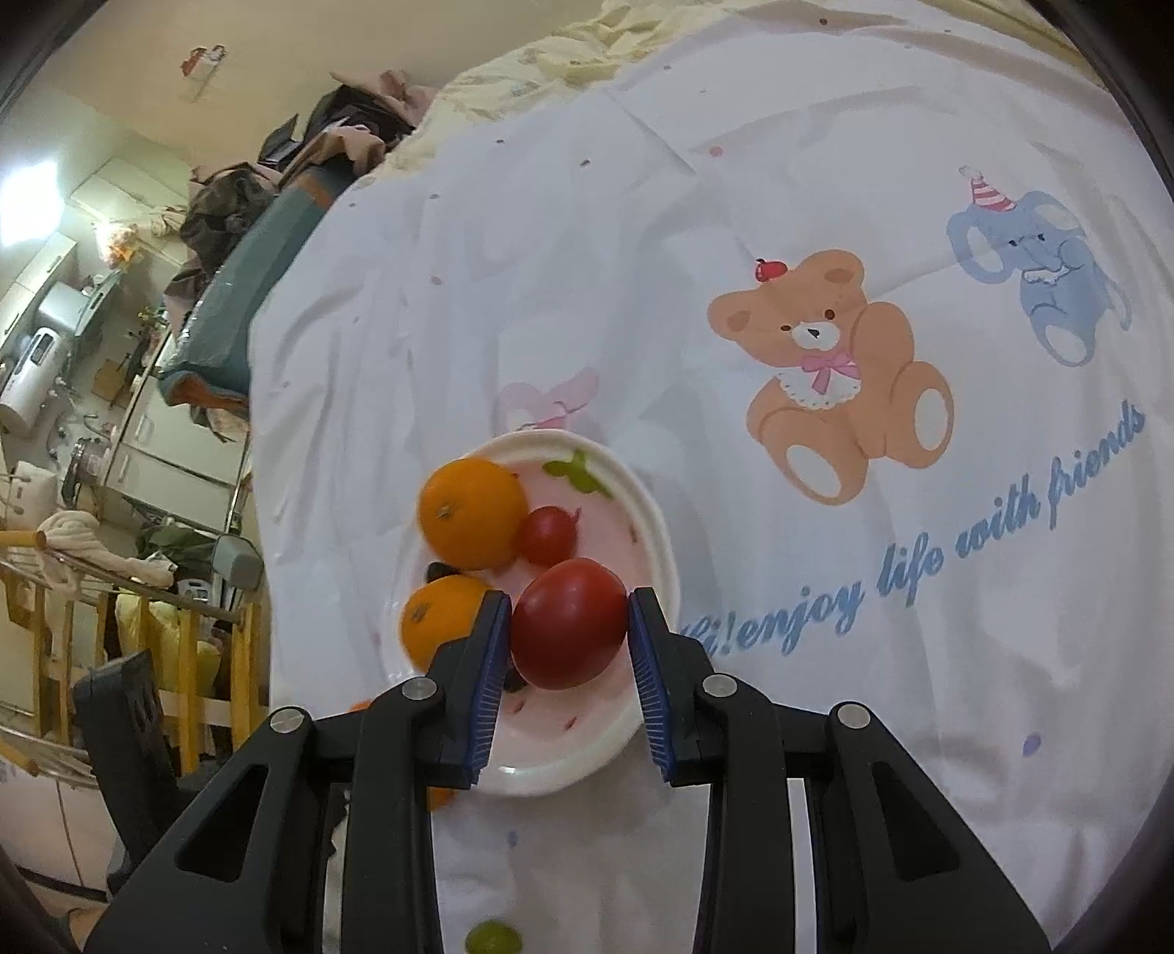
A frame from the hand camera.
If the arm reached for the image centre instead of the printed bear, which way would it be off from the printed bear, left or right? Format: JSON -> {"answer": "left"}
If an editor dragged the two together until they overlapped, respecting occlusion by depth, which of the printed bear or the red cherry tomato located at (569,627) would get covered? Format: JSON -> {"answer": "the printed bear"}
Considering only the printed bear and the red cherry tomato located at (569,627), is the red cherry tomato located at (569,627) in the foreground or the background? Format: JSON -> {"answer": "the foreground"}
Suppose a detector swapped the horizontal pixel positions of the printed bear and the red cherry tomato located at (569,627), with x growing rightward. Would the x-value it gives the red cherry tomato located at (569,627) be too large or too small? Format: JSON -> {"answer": "too large"}
